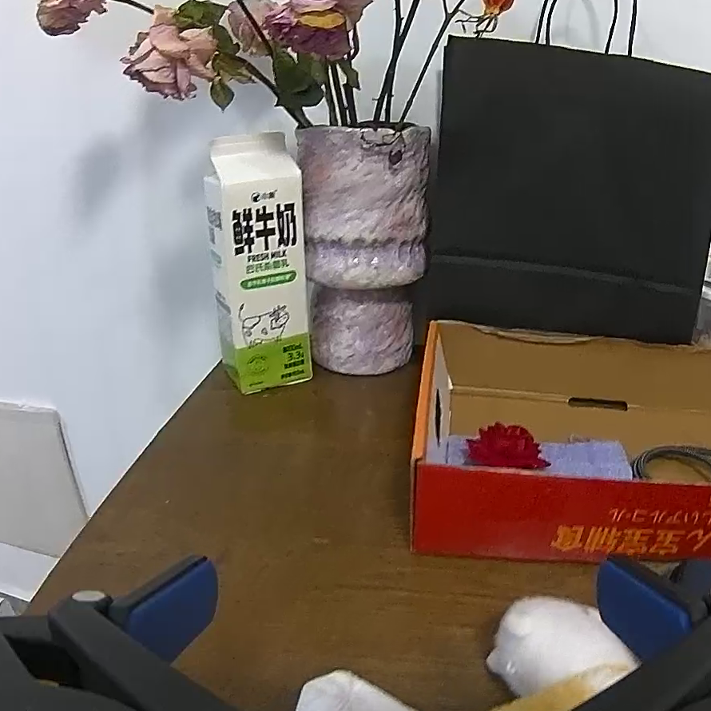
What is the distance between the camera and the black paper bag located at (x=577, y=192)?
47.8 cm
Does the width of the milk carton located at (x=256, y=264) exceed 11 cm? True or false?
False
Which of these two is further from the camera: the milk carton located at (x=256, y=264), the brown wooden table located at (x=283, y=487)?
The milk carton
